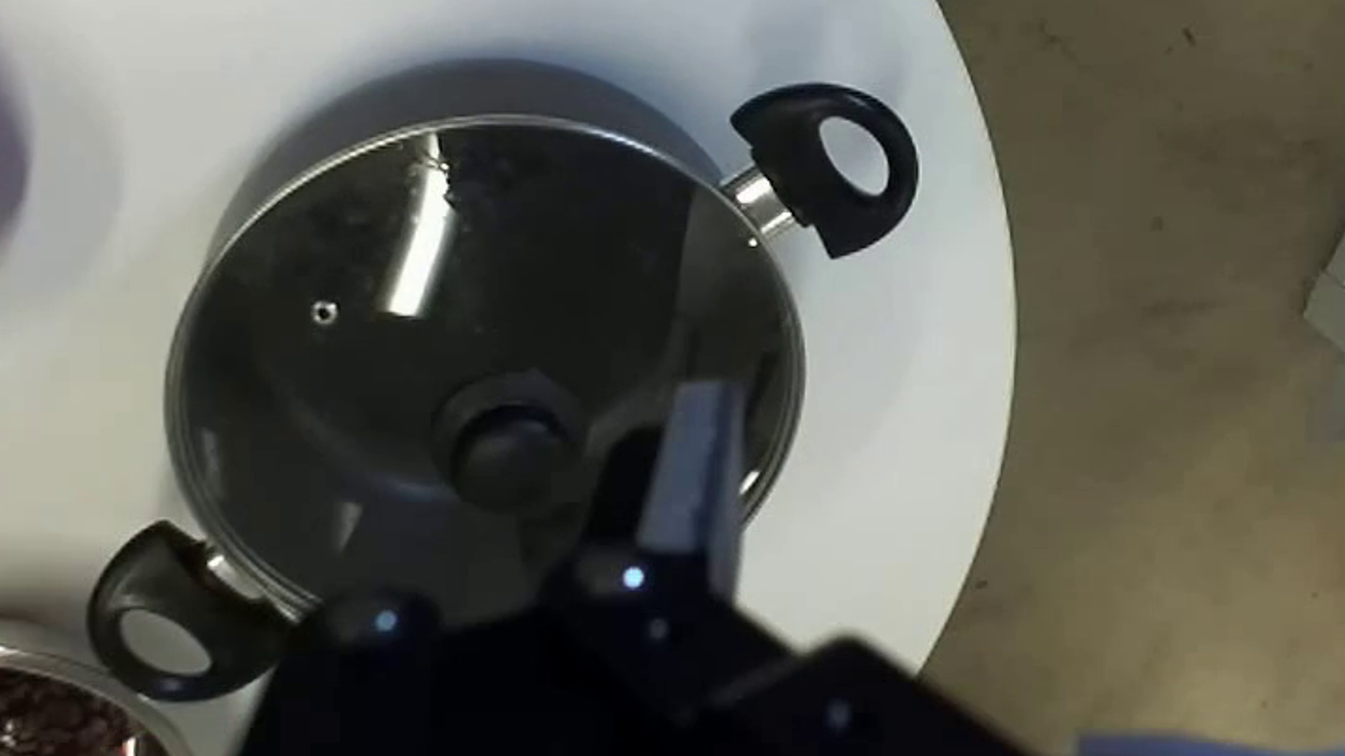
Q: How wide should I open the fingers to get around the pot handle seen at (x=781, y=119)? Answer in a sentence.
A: Measured across, the pot handle seen at (x=781, y=119) comes to 57 millimeters.
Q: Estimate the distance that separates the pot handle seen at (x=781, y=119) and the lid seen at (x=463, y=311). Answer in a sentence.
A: The Euclidean distance from the pot handle seen at (x=781, y=119) to the lid seen at (x=463, y=311) measures 141 millimeters.
